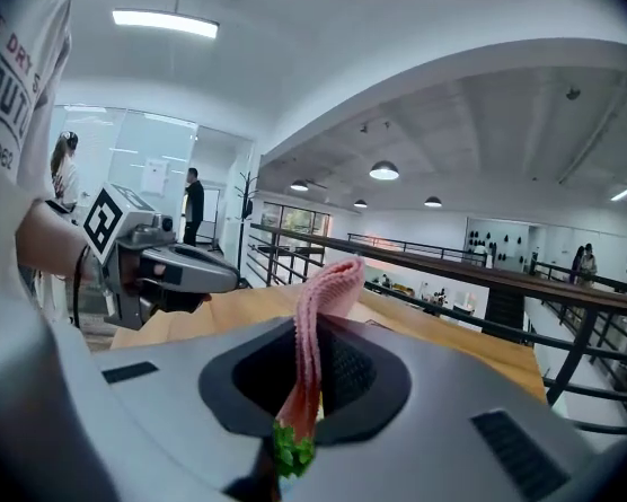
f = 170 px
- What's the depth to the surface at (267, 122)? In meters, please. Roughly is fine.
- 2.2 m
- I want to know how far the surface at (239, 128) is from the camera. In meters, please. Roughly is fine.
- 2.0 m
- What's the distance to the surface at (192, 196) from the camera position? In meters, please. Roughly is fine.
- 2.3 m
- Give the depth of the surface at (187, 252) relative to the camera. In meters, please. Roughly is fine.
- 0.2 m
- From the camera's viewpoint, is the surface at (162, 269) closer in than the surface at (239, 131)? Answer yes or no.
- Yes
